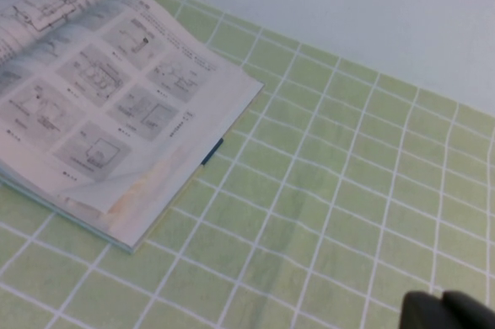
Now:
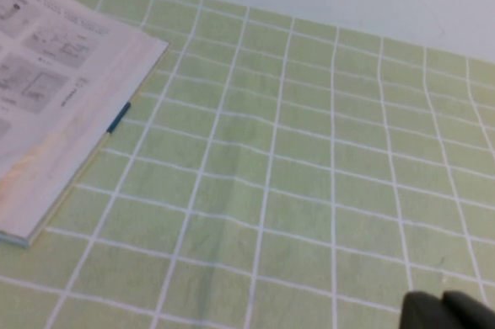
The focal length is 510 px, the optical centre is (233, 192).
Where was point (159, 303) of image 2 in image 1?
[221, 318]
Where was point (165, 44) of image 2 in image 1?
[261, 85]
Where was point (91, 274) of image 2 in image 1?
[174, 285]
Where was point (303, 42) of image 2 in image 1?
[382, 98]
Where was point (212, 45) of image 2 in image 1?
[300, 90]
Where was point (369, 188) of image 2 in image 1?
[411, 251]
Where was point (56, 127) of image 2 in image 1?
[164, 155]
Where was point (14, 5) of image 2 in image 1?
[144, 39]
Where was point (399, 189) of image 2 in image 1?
[438, 256]
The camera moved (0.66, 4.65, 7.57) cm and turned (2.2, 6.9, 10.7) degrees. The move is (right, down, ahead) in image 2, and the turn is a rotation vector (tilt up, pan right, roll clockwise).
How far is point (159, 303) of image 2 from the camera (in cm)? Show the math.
In image 1: (221, 318)
Lens distortion: small
With the camera's turn undone = (221, 318) rotated by (-2.2, -6.9, -10.7) degrees = (185, 346)
Parallax in y = 346 − 303 = 43 px
Pixels from centre = 346 − 192 = 154 px
Depth = (focal length × move down − pixels from centre × move ahead) ÷ parallax = (510 × 4.65 − 154 × 7.57) ÷ 43 = (2371.5 − 1165.78) ÷ 43 = 1205.72 ÷ 43 = 28.0 cm
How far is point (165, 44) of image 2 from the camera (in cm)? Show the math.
In image 1: (261, 85)
Lens distortion: small
With the camera's turn undone = (261, 85) rotated by (-2.2, -6.9, -10.7) degrees = (181, 107)
Parallax in y = 107 − 44 = 63 px
Pixels from centre = 107 − 192 = -85 px
Depth = (focal length × move down − pixels from centre × move ahead) ÷ parallax = (510 × 4.65 − (-85) × 7.57) ÷ 63 = (2371.5 − (-643.45)) ÷ 63 = 3014.95 ÷ 63 = 47.9 cm
